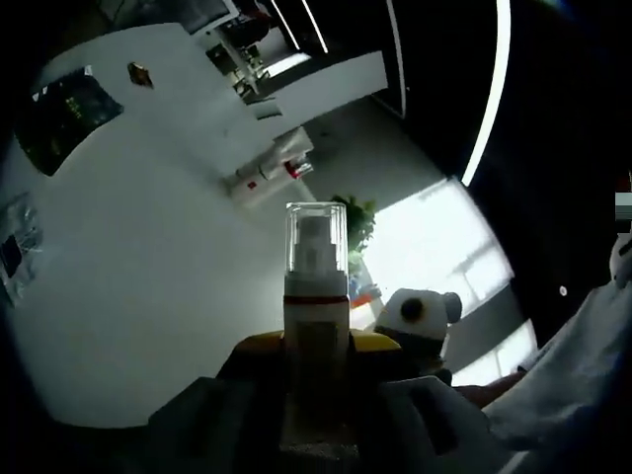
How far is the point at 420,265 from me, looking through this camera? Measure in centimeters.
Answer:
~237.7 centimeters
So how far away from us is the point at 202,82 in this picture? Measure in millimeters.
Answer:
~447 millimeters
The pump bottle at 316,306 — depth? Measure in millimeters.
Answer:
~89 millimeters
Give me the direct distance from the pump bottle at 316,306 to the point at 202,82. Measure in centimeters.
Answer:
~73.0 centimeters
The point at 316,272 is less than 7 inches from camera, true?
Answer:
yep
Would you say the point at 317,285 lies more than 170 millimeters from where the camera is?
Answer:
nope
